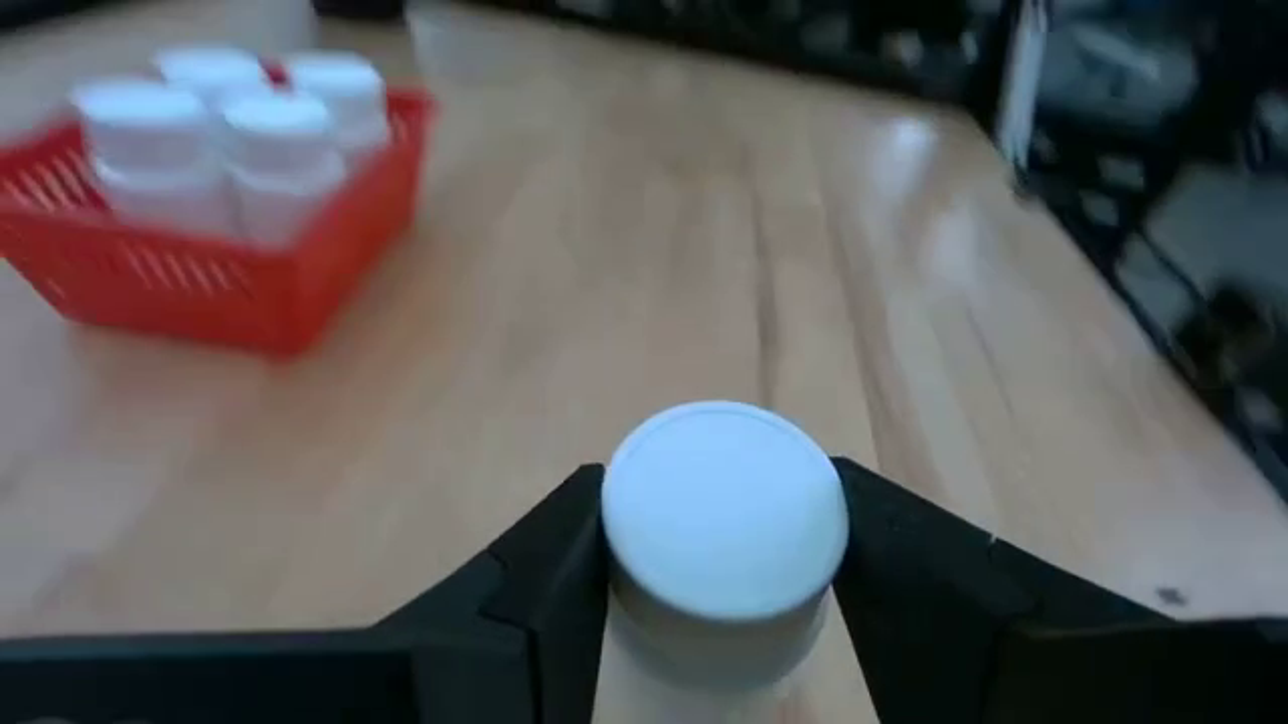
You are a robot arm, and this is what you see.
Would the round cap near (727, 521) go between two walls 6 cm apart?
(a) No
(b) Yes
b

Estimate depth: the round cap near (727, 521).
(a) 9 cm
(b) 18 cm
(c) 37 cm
a

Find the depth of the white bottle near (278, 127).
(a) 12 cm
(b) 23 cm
b

